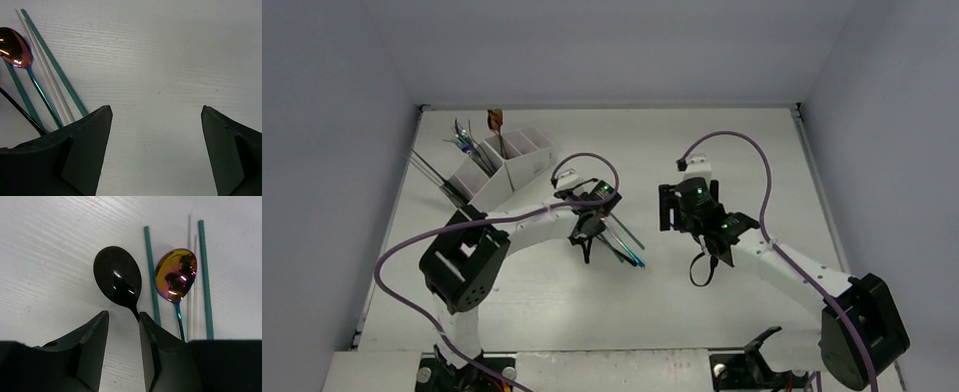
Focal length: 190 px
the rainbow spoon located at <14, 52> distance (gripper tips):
20.6 cm.
